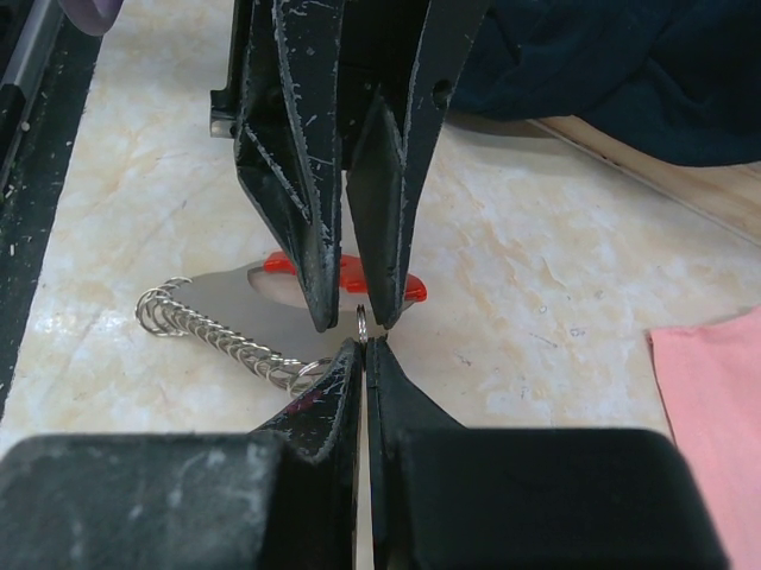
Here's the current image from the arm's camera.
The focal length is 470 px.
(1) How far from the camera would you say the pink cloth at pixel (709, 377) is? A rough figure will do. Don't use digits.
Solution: twenty-nine centimetres
